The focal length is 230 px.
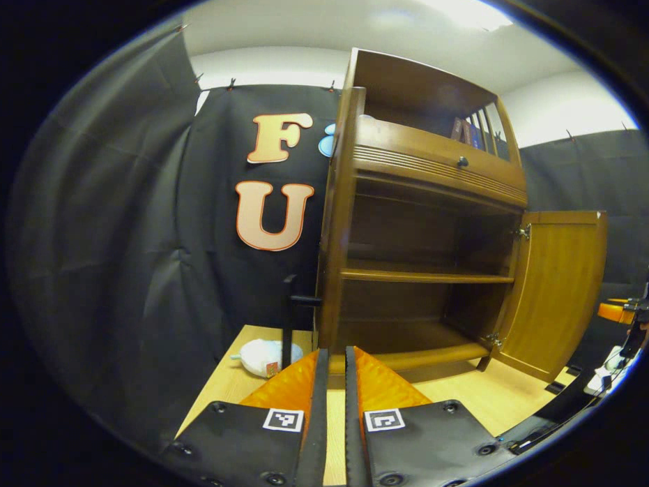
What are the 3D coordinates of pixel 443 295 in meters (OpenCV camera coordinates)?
(0.508, 0.251, 0.833)

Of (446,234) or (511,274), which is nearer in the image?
(511,274)

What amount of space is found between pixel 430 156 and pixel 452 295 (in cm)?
66.4

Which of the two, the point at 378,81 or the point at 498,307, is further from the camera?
the point at 378,81

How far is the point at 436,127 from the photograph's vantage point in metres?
0.819

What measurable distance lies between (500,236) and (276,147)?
0.945 m

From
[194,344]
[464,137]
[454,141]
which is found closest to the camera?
[454,141]

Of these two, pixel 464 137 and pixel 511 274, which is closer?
pixel 511 274

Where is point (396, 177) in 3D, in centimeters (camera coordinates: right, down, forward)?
(14.8, -15.7, 42.9)

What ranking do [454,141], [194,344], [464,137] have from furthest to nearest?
[194,344] → [464,137] → [454,141]

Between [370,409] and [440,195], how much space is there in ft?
1.728

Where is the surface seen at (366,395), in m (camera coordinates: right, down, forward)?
(0.017, 0.073, 0.073)

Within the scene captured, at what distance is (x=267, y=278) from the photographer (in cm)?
91.3

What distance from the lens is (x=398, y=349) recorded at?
0.580 m

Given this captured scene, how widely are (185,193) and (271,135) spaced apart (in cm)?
46.9

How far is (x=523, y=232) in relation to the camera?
44.0 centimetres

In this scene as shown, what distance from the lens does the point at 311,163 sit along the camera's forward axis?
882 millimetres

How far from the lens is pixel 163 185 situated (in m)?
0.690

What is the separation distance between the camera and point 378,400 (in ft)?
0.224

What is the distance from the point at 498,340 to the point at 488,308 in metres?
0.133

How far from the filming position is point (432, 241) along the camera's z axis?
31.97 inches

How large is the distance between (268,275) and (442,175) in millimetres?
766

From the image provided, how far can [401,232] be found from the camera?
797 millimetres
